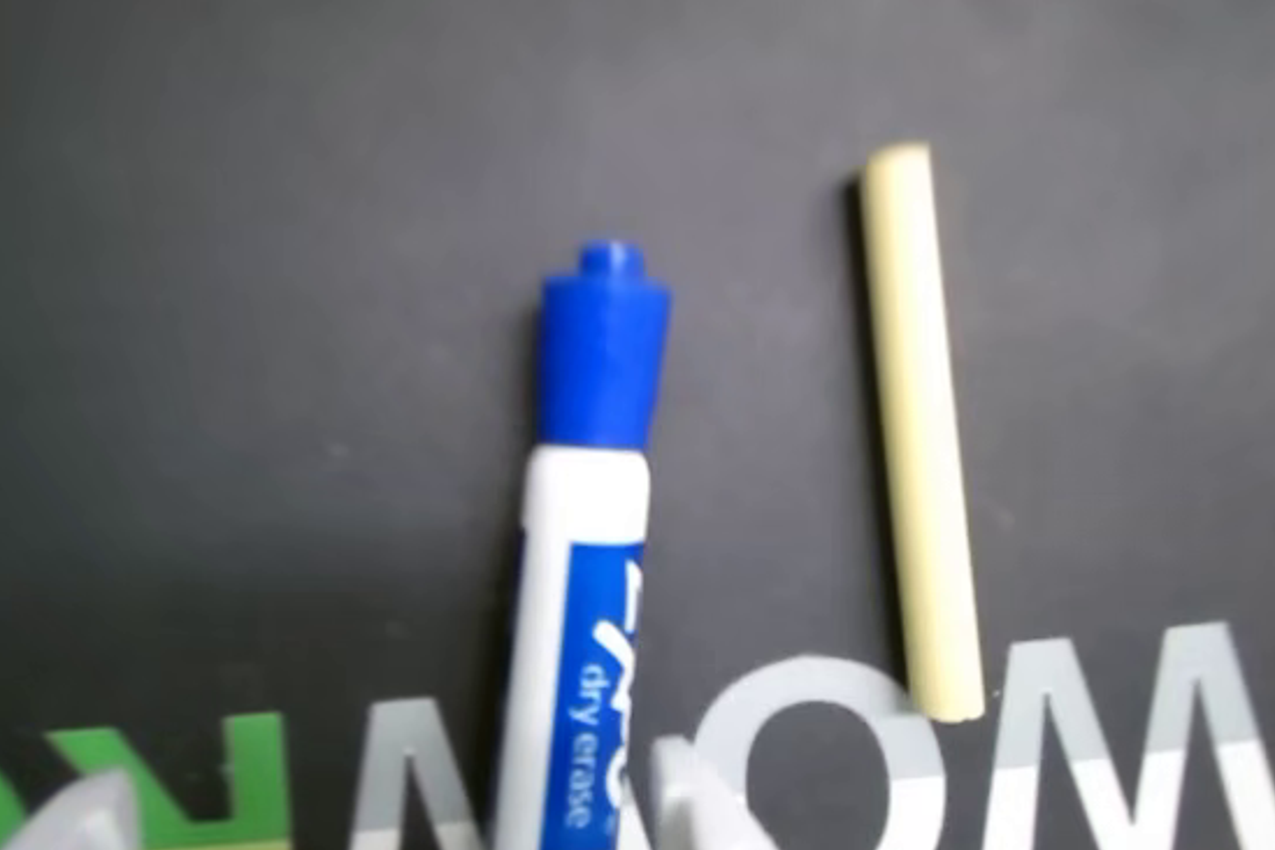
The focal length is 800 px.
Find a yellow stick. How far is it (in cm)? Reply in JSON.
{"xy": [920, 435], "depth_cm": 11.2}
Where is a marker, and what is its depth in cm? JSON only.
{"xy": [579, 644], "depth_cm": 10.2}
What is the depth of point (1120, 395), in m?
0.120
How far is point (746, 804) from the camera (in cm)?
12.0
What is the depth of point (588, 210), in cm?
11.9
